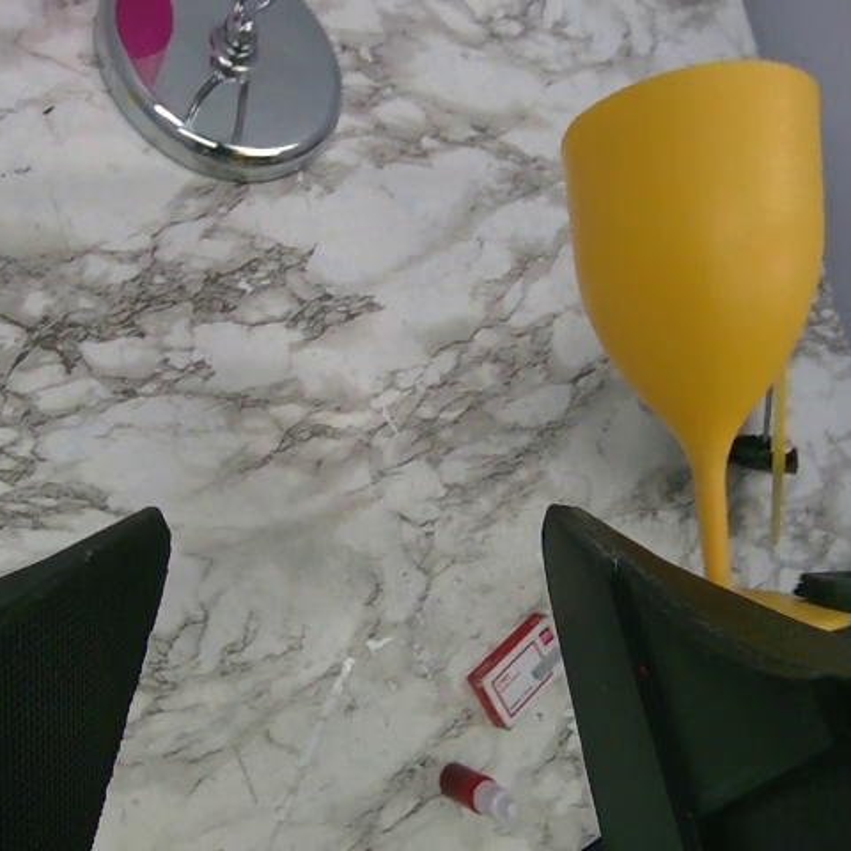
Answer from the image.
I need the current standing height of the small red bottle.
Around 56 mm
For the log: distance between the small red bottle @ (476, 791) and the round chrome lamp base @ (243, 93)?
Around 421 mm
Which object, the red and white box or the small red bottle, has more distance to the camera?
The red and white box
